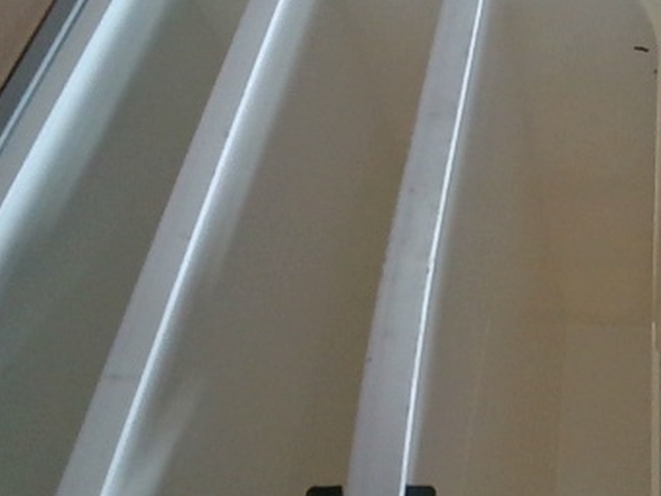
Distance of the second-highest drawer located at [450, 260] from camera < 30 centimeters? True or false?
True.
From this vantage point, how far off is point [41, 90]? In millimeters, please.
256 millimeters.
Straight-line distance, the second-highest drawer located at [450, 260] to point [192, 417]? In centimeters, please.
7.7 centimeters.
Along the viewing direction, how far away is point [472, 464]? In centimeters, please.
21.2 centimeters.
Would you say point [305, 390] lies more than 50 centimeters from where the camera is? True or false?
False.
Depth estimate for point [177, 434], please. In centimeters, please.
19.1 centimeters.
